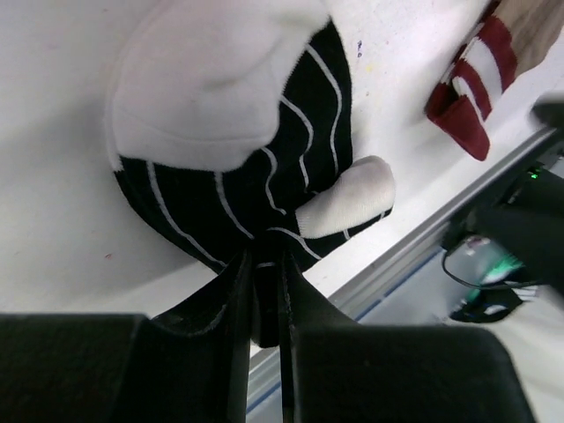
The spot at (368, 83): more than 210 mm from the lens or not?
no
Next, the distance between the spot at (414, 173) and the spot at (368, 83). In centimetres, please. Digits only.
9.7
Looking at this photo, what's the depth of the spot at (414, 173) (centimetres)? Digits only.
22.1
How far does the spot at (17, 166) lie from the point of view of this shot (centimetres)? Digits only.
8.4
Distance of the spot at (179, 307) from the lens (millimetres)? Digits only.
83
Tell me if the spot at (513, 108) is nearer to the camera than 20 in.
yes
